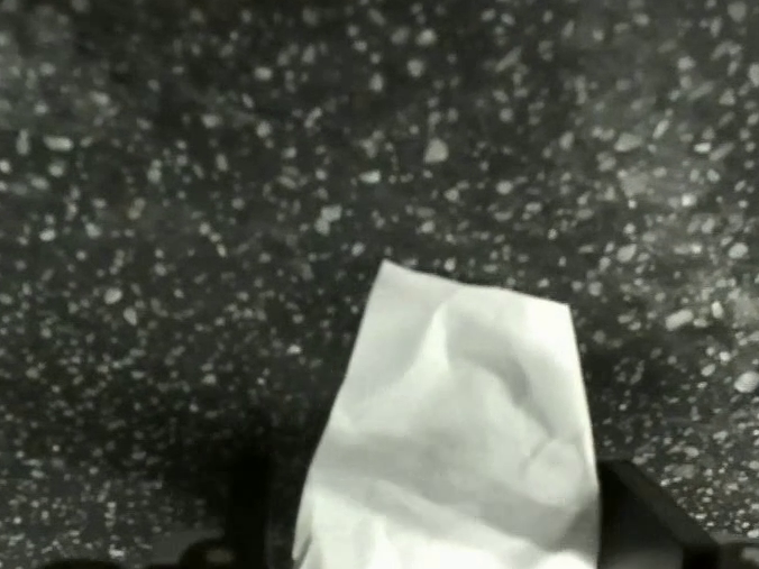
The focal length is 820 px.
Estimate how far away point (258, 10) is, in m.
0.104
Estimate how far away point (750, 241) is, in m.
0.130
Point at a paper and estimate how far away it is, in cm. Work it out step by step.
Position in the image: (445, 540)
Endpoints: (317, 452), (598, 517)
Span in the image = √((598 − 317)² + (517 − 452)²) = 288 px
Real span ≈ 5.4 cm
Depth = focal length × real span / span in the image = 820 × 5.4 / 288 = 15.4 cm
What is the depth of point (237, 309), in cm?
13.7
